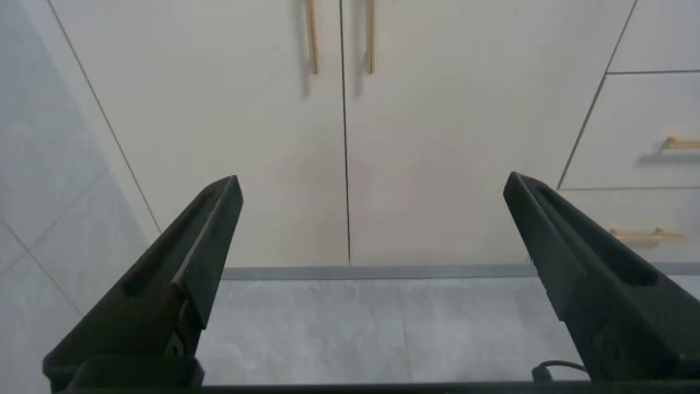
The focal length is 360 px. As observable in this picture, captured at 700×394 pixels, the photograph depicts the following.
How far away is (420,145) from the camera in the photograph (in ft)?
2.008

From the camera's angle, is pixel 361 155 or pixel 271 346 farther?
pixel 271 346

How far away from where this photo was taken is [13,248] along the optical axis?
1.532 ft

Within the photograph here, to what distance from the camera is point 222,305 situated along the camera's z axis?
2.782ft

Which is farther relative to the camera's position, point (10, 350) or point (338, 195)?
point (338, 195)

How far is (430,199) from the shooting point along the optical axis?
68.9 cm

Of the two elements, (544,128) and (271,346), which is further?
(271,346)

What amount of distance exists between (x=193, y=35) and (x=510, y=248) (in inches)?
28.32

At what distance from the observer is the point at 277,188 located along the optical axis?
0.669m

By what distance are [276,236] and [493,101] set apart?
48.5cm

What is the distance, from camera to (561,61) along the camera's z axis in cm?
52.4

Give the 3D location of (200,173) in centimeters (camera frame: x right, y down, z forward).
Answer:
(-27.4, -5.2, 64.4)

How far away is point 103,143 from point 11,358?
1.112 ft

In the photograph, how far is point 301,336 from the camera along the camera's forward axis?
78.4 cm

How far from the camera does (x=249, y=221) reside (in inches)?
28.22

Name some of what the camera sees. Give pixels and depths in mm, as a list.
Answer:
- grey floor [372, 327]: 794 mm

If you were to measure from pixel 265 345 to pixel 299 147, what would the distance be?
446mm

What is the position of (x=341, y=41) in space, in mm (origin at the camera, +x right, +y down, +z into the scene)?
(-13, -231, 508)
